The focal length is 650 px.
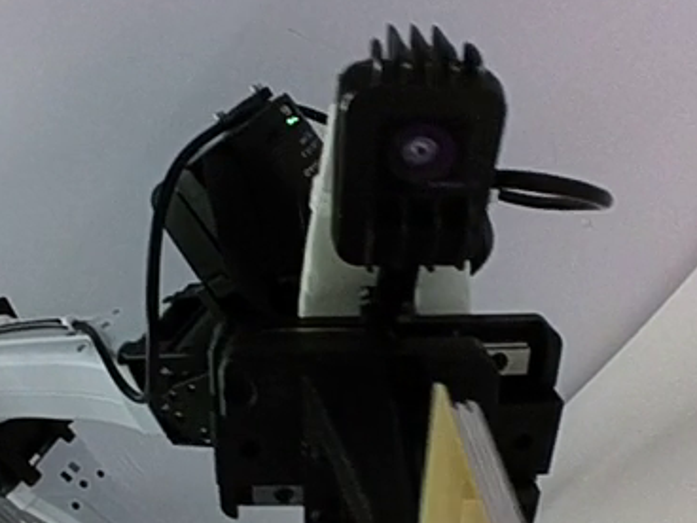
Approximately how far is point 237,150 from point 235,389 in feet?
0.31

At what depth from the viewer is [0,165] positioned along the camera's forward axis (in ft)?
1.98

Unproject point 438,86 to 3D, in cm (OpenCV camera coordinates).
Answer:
(1.9, -3.7, 13.3)

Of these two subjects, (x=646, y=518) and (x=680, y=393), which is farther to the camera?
(x=680, y=393)

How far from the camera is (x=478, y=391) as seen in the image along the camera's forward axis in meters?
0.16

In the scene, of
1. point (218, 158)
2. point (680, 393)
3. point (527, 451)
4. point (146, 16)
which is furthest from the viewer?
point (146, 16)

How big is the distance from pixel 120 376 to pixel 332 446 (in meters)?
0.20

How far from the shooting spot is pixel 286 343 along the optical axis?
0.561ft

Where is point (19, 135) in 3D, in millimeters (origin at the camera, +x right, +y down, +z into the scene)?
(-331, -132, 596)

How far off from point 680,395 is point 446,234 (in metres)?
0.43

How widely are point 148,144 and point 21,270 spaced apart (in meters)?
0.20

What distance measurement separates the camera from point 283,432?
0.17 meters

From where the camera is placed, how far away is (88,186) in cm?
60.7

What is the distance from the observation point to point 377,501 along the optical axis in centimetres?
13.1

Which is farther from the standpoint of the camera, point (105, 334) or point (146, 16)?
point (146, 16)

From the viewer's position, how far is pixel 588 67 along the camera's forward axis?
579 mm

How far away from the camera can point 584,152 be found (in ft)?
1.95

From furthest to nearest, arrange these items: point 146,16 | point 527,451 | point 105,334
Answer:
point 146,16, point 105,334, point 527,451

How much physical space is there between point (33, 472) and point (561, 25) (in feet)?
1.95

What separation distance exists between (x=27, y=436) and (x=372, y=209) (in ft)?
1.26

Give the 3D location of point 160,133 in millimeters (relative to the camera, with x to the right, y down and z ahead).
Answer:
(-178, -124, 596)

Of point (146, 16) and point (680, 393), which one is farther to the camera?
point (146, 16)

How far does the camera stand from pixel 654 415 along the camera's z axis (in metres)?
0.50
